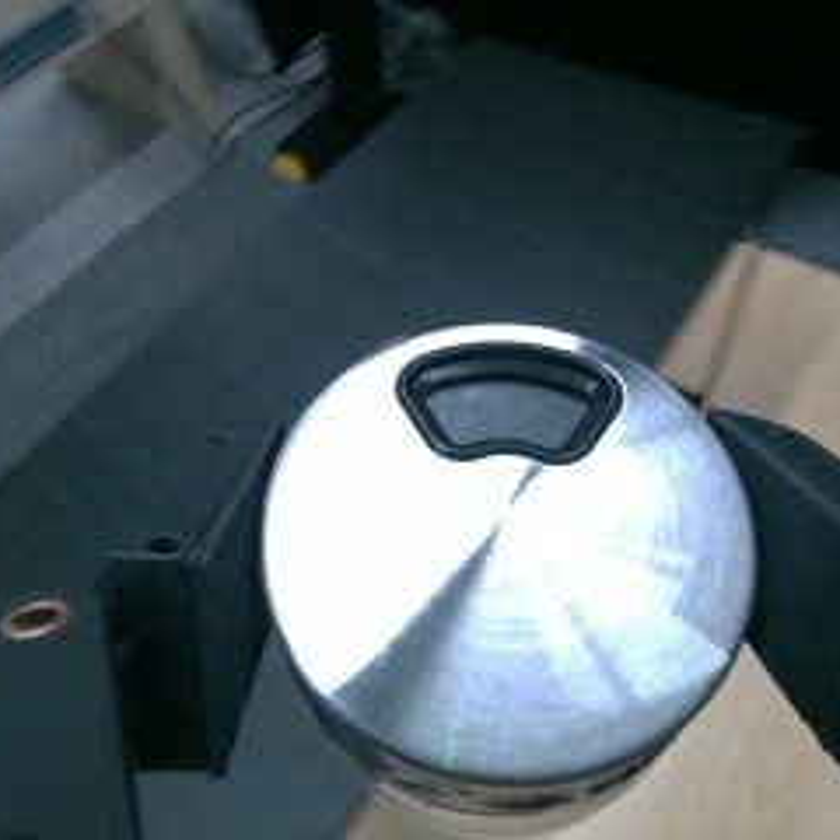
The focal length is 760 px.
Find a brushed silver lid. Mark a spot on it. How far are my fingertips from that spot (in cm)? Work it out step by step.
Where the fingertips would meet: pixel (481, 470), depth ≈ 11.4 cm
Brushed silver lid: pixel (512, 579), depth ≈ 8.0 cm
Ahead = object depth - fingertip depth = 8.0 - 11.4 = -3.4 cm
Right of the fingertips ≈ 0.1 cm
Down from the fingertips ≈ 0.9 cm
Straight-line distance = √(ahead² + right² + down²) = √((-3.4)² + 0.1² + 0.9²) = 3.5 cm
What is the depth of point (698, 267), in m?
0.440
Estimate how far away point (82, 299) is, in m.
1.949
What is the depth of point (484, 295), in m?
0.444
